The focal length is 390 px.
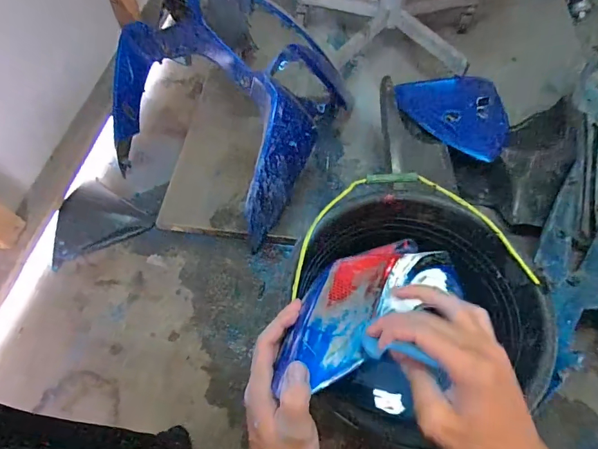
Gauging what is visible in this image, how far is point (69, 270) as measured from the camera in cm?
79.6

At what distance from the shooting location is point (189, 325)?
0.74 meters

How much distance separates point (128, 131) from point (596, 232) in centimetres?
97.3

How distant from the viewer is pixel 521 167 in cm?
80.9

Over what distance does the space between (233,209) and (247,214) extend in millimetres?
98

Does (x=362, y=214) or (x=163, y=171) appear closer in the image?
(x=362, y=214)

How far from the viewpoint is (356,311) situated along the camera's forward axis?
1.212 feet

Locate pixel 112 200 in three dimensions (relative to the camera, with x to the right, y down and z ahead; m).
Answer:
(-0.418, -0.054, 0.868)

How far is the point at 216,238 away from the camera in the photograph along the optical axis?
80.8cm

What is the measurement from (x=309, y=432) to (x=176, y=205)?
0.66 meters

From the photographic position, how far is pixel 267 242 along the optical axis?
80.1 centimetres

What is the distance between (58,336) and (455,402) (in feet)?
2.40

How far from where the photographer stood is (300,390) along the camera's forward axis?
0.951 feet

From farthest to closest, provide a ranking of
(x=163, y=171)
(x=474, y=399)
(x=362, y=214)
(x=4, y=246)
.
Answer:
(x=163, y=171), (x=4, y=246), (x=362, y=214), (x=474, y=399)

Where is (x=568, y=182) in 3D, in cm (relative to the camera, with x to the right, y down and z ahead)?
(52.6, -8.1, 78.7)

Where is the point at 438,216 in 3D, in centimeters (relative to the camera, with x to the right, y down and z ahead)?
(20.3, -1.2, 58.3)

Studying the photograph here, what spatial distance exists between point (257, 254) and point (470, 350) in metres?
0.54

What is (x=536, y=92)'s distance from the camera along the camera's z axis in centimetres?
112.2

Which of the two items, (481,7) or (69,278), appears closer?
(69,278)

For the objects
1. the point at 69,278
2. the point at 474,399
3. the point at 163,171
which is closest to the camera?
the point at 474,399

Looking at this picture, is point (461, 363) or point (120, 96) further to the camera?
point (120, 96)

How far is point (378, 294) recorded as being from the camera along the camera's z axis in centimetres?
39.9

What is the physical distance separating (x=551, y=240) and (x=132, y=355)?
81.7 cm
